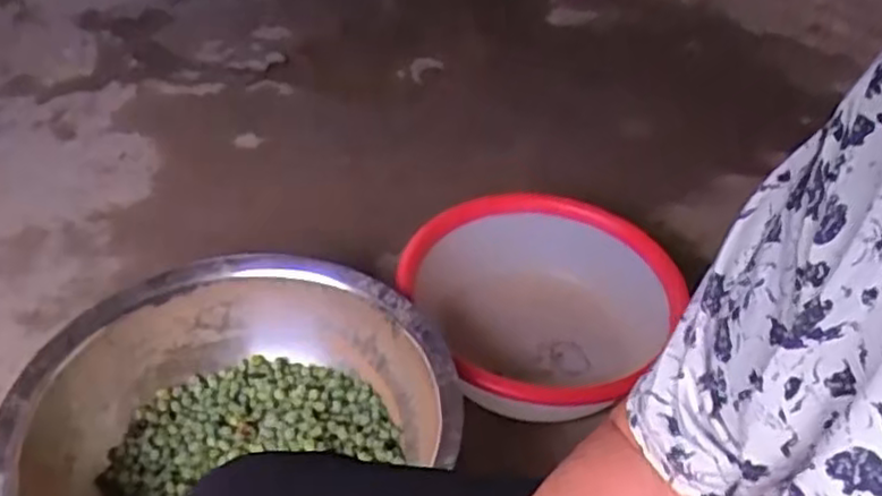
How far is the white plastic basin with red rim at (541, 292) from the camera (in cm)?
101.5
